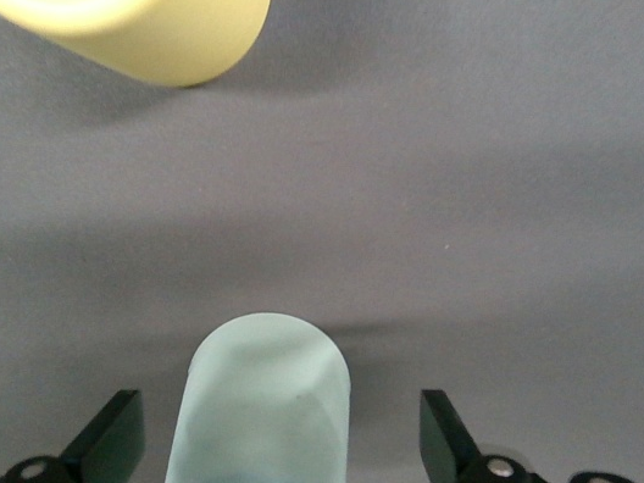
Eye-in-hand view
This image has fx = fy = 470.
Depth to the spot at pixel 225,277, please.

8.1 in

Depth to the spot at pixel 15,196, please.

7.5 in

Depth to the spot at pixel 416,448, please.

9.4 in

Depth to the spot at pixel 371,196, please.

7.8 in

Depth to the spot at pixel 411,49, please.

7.2 in

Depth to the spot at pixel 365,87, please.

7.3 in

